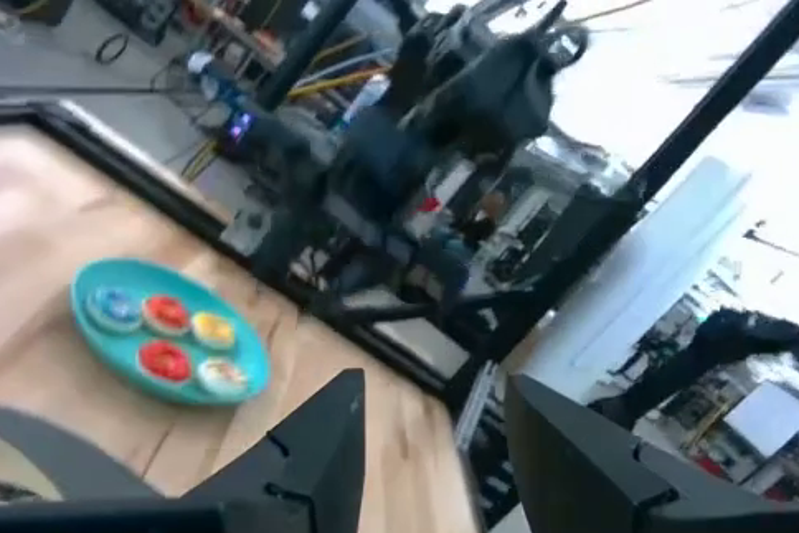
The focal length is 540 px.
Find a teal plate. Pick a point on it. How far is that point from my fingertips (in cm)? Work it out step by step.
Where the fingertips would meet: at (444, 396), depth ≈ 11.0 cm
Teal plate: at (142, 278), depth ≈ 52.7 cm
Ahead = object depth - fingertip depth = 52.7 - 11.0 = 41.7 cm
Right of the fingertips ≈ -25.9 cm
Down from the fingertips ≈ -4.3 cm
Straight-line distance = sqrt(ahead^2 + right^2 + down^2) = sqrt(41.7^2 + (-25.9)^2 + (-4.3)^2) = 49.3 cm
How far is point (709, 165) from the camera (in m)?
2.996
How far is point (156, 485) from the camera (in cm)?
36.4
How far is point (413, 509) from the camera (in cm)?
55.1
